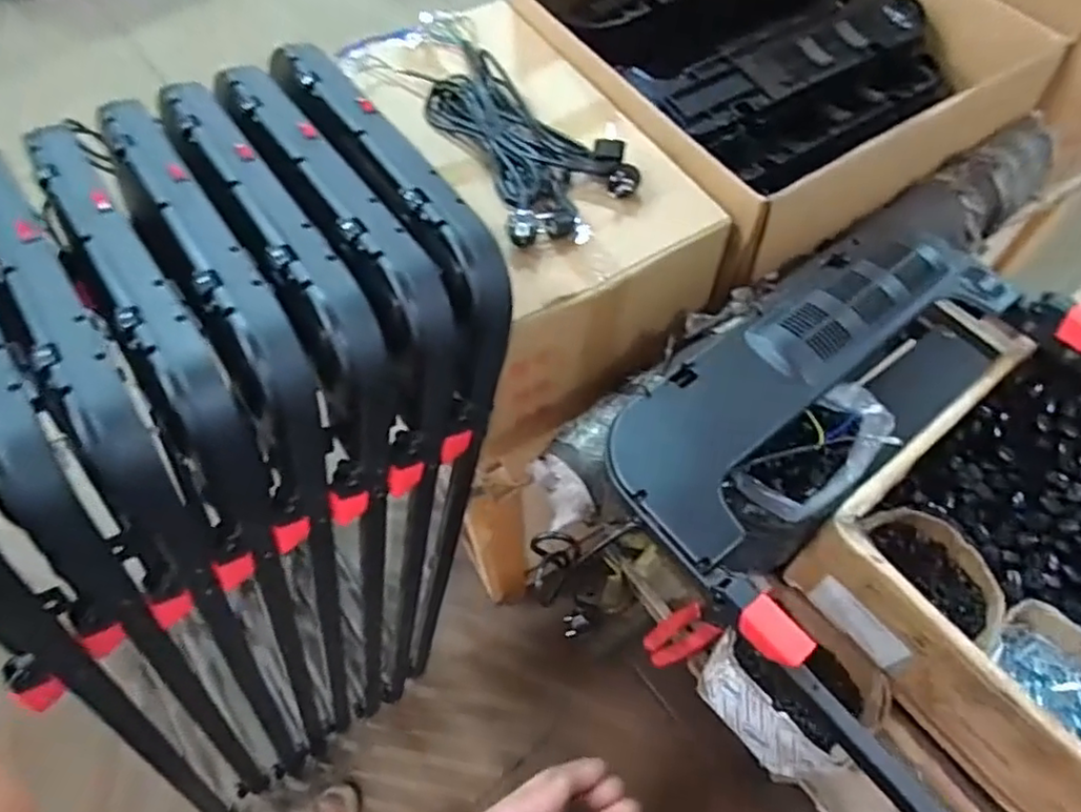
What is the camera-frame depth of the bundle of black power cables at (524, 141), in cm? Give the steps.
Edge pixels: (451, 75), (578, 238)
Physical size across the line of sight: about 25.3 cm
Size in the image = sqrt((578 - 451)^2 + (238 - 75)^2) = 207 px
Focal length: about 670 px
Distance = focal length * physical size / size in the image = 670 * 25.3 / 207 = 81.9 cm
